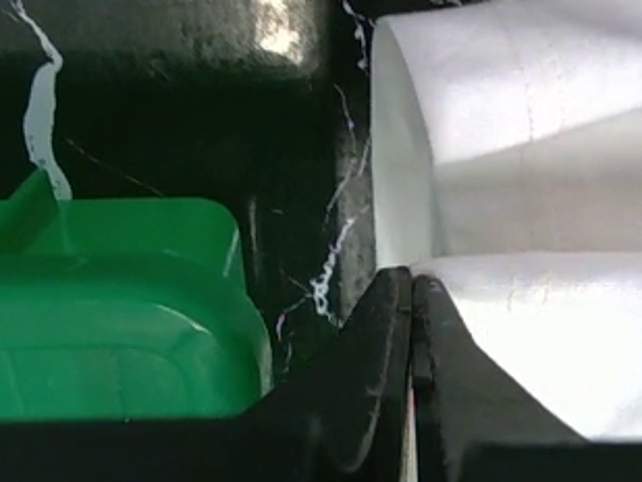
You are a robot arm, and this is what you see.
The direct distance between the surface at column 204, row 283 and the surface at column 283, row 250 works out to 6.2 centimeters.
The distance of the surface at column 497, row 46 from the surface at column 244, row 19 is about 5.5 centimeters.
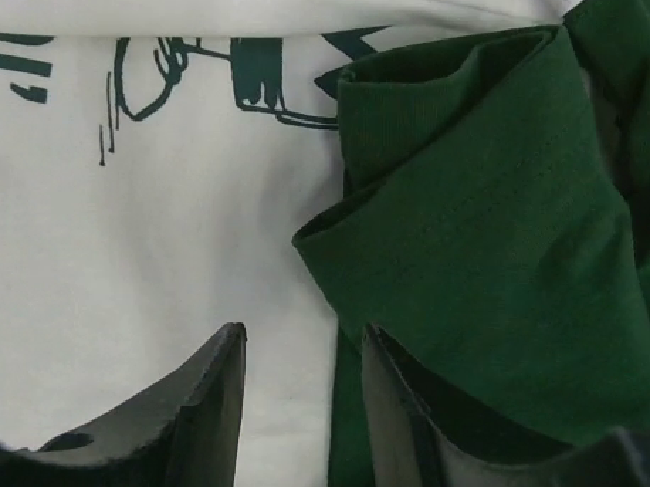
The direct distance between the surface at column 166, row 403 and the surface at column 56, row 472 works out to 4.9 centimeters.
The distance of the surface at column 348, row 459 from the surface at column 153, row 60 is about 13.9 centimeters.
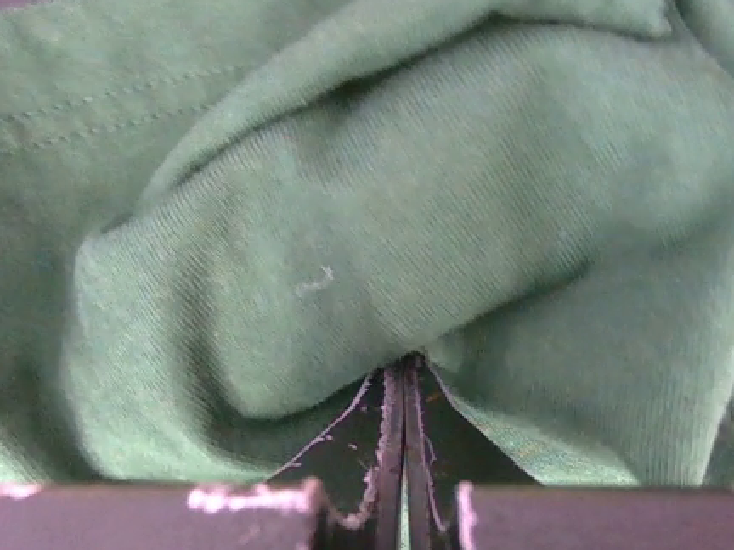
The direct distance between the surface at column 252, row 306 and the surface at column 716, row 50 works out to 9.3 centimeters.
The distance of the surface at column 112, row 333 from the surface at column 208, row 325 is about 2.0 centimeters.
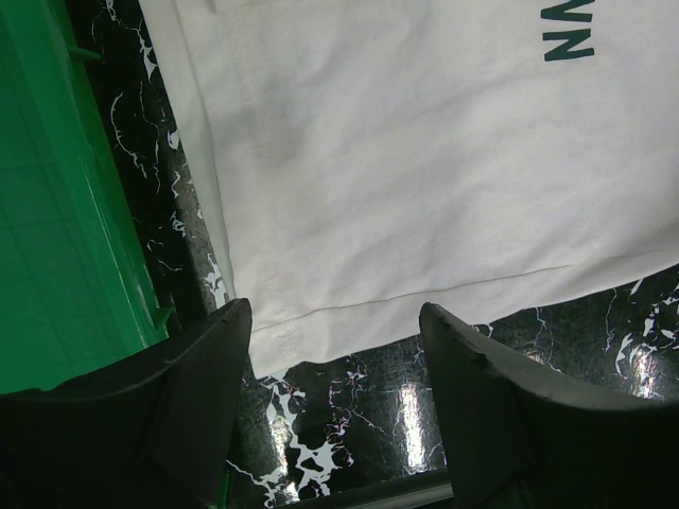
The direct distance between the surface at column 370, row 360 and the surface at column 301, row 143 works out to 14.1 centimeters.
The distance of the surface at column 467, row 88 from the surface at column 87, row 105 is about 18.2 centimeters.
